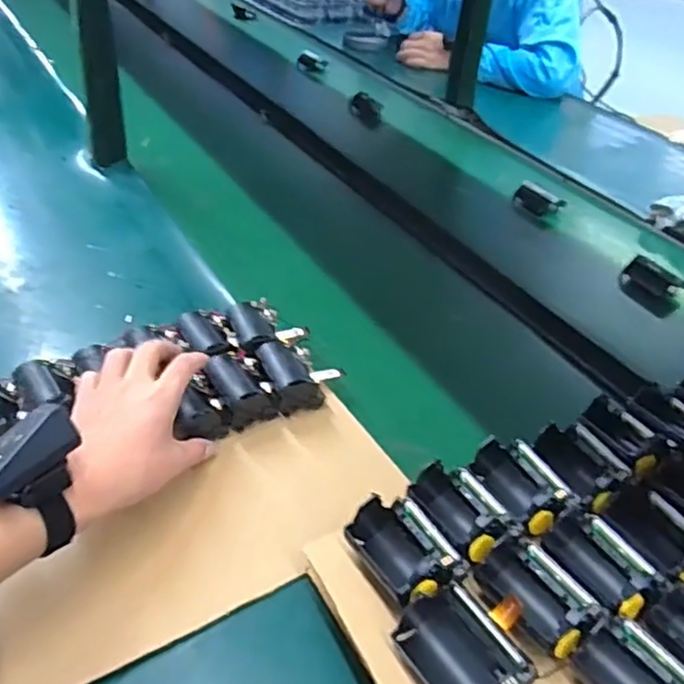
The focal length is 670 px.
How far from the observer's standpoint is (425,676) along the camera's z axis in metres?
0.394

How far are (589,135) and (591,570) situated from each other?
3.793 ft

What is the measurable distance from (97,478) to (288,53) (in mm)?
1459

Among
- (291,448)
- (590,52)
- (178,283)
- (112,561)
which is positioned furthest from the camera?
(590,52)

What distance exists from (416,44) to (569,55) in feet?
1.100

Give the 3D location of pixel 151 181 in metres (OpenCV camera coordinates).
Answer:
(-0.269, -0.227, 0.948)

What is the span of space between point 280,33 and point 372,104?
0.587 m

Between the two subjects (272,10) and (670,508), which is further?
(272,10)

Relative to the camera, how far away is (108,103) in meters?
0.916

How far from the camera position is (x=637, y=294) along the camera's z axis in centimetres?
89.2

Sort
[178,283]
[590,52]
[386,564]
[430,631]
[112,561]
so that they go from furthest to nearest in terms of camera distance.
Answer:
[590,52] > [178,283] > [112,561] > [386,564] > [430,631]

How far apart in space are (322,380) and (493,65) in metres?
1.068

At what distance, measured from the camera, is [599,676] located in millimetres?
399

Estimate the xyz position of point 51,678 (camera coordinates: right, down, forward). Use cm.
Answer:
(-18.8, 21.7, 43.2)

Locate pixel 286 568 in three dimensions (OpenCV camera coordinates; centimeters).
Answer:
(-4.2, 17.0, 50.4)

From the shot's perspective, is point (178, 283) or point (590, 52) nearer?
point (178, 283)

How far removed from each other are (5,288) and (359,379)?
43.0cm

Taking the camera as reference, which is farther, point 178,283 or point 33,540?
point 178,283

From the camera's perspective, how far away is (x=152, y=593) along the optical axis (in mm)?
486

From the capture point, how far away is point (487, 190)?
119.4 cm

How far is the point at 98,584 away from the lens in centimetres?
48.4

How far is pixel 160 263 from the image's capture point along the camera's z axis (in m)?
0.806

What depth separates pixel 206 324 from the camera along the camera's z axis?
658 mm
